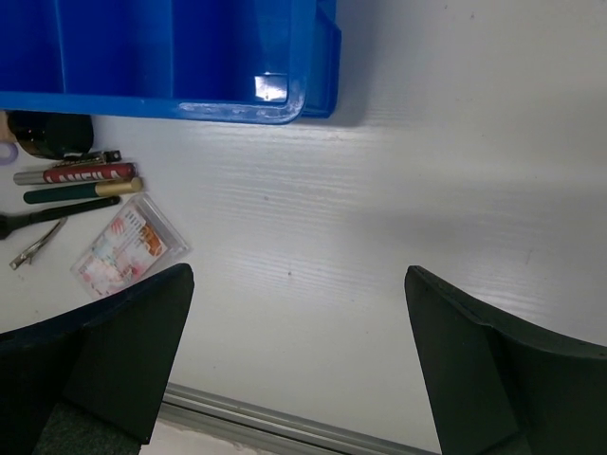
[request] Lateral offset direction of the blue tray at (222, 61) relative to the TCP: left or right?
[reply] Left.
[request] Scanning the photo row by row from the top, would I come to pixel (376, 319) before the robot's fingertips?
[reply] No.
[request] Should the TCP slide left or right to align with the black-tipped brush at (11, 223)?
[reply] Left.
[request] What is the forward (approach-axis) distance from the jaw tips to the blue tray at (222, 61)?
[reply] About 17.4 cm.
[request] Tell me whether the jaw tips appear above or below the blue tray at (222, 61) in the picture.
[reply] Below.
